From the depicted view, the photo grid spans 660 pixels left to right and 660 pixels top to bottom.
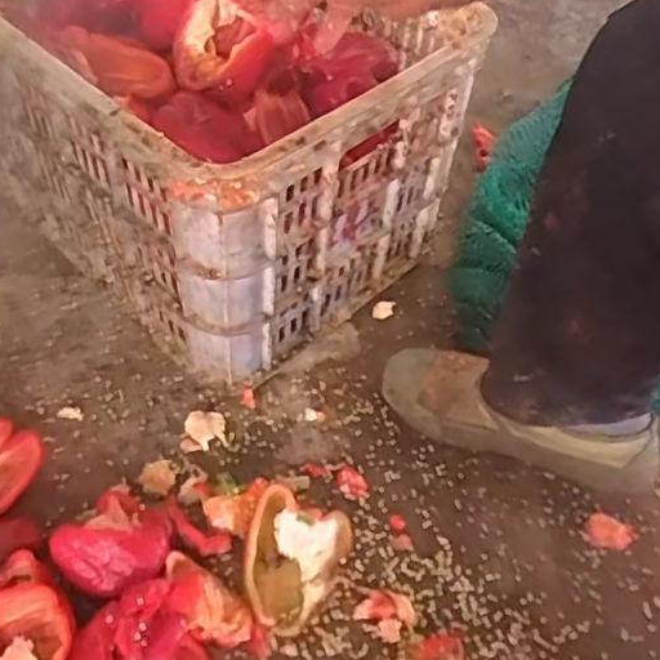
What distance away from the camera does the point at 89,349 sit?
0.757m

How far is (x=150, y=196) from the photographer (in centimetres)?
58.6

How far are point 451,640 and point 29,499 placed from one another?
0.374 meters

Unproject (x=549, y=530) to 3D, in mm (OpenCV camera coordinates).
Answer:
(193, 176, 672)

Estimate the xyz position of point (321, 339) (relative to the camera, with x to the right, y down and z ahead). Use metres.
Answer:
(-0.009, 0.009, 0.782)

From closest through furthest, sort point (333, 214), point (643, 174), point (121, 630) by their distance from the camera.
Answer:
1. point (643, 174)
2. point (121, 630)
3. point (333, 214)

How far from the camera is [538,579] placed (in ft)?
2.115

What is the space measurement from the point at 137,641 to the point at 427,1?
474 mm

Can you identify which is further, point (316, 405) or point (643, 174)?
point (316, 405)

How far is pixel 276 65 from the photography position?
2.241 feet

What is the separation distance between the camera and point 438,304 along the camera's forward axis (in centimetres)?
83.5

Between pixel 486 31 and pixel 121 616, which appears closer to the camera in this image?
pixel 121 616

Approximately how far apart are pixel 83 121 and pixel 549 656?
1.847 feet

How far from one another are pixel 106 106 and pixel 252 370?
0.992ft

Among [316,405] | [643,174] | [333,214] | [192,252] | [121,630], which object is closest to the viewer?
[643,174]

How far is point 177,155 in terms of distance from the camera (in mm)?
503

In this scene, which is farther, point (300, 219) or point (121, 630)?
point (300, 219)

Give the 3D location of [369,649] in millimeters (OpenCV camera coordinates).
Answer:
(30, 249, 597)

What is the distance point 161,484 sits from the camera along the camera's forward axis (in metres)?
0.661

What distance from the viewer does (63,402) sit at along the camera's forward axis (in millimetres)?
705

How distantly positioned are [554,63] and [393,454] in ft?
2.809

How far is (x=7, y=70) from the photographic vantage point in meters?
0.626

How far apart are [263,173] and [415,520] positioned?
0.340 metres
